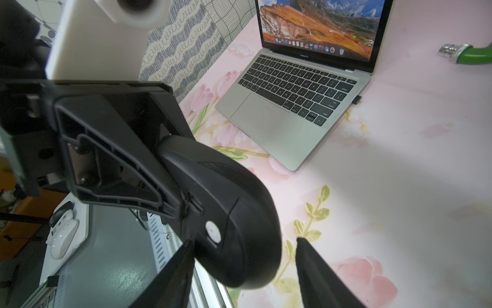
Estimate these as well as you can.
### Is the x-value of the wireless mouse receiver at column 356, row 100 larger than that of the black mouse at column 234, row 213 in the image?
Options: no | yes
yes

### A tool is carried from the black mouse at column 234, row 213 straight over to the wireless mouse receiver at column 356, row 100. Does it head left or right in the picture?
Options: right | left
right

### If this photo were turned upside down, which would then appear lower in it: the wireless mouse receiver at column 356, row 100 or the black mouse at column 234, row 213?
Options: the black mouse | the wireless mouse receiver
the wireless mouse receiver

### If the two were slid sideways, each keeping its distance from the camera, until they overlapped in the picture, which of the wireless mouse receiver at column 356, row 100 or the black mouse at column 234, row 213 would be partly hidden?
Options: the wireless mouse receiver | the black mouse
the wireless mouse receiver

### If they were matching objects, which would take up fewer pixels in this wrist-camera shot, the wireless mouse receiver at column 356, row 100 or the black mouse at column 234, row 213?
Options: the wireless mouse receiver | the black mouse
the wireless mouse receiver

